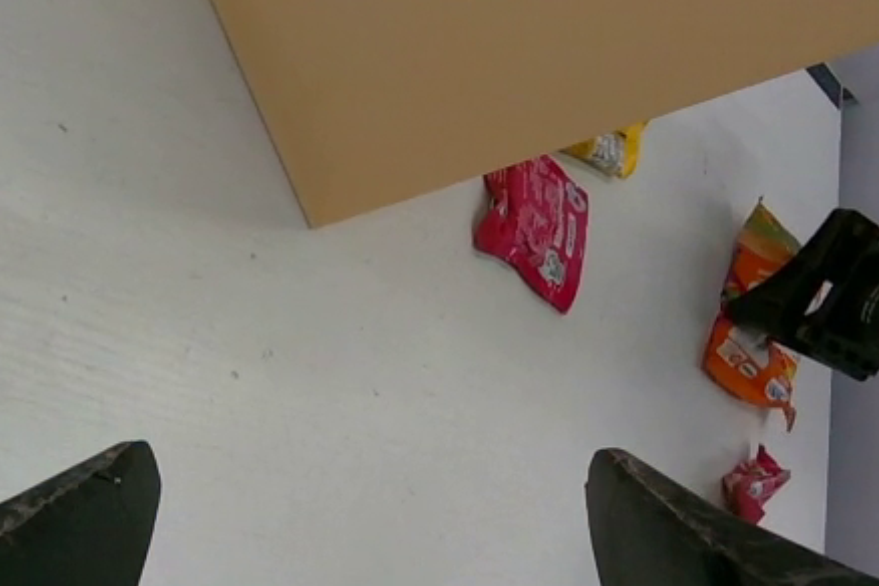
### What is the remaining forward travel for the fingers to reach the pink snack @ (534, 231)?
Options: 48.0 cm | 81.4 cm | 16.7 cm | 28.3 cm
28.3 cm

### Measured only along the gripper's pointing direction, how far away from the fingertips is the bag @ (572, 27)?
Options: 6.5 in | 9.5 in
6.5 in

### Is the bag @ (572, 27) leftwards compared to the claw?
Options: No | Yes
No

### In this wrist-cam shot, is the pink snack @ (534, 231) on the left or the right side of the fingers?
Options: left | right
right

